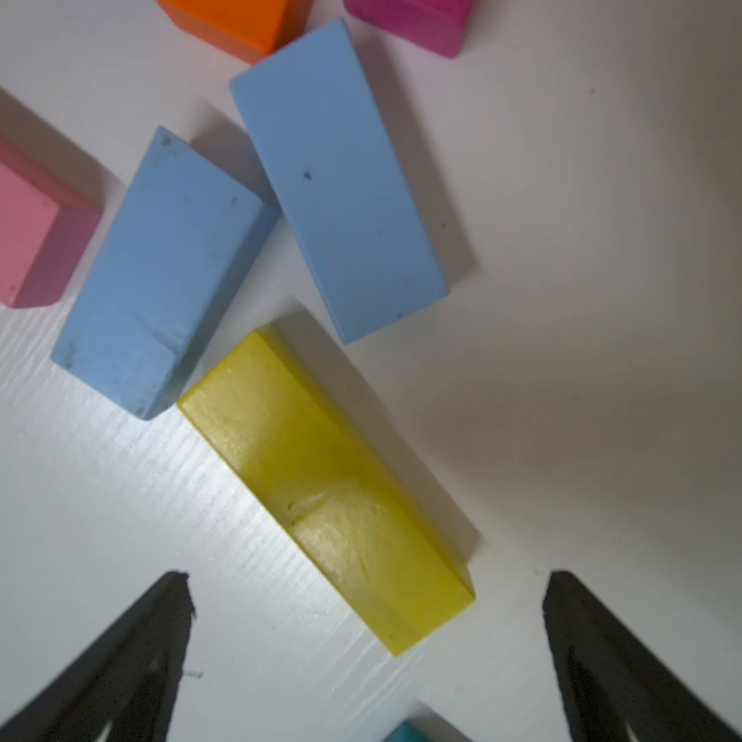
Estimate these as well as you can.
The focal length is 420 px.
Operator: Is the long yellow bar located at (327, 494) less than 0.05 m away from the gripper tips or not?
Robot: Yes
